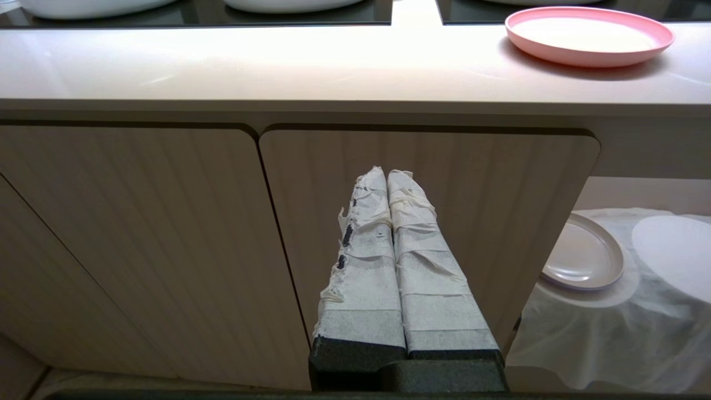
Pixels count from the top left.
Next: the point at (707, 234) or the point at (28, 358), which is closer to the camera?
Answer:
point at (707, 234)
Judging from the image, how far is the point at (707, 234) from the point at (675, 257)? Measure in cm. Roughly is fine. Leave out the unit.
Answer:
12
camera-to-point at (675, 257) minus camera-to-point at (271, 39)? Measure in cm. Roughly is fine. Leave out the unit.
Answer:
18
The point at (71, 365) and the point at (271, 39): distance? Measure in cm. Roughly is fine. Leave out the unit.
Answer:
117
